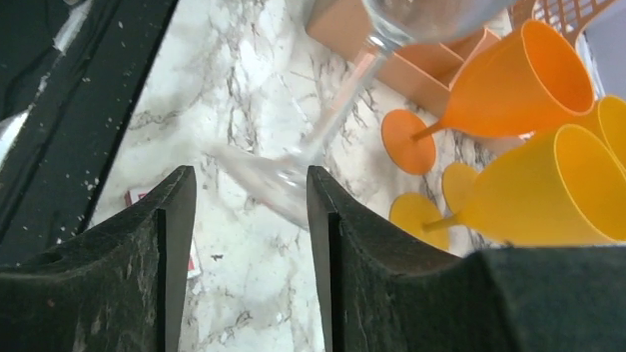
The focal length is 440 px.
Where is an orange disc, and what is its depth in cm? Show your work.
Position in the image: (411, 152)
Edge pixels: (392, 111), (424, 173)
Size in the image = sqrt((424 - 392)^2 + (173 - 111)^2) = 70 px
Physical size ≈ 7.3 cm
Distance from the camera = focal length * physical size / size in the image = 440 * 7.3 / 70 = 45.9 cm
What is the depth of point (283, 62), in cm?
42.9
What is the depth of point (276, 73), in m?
0.418
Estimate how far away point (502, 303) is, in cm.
3.3
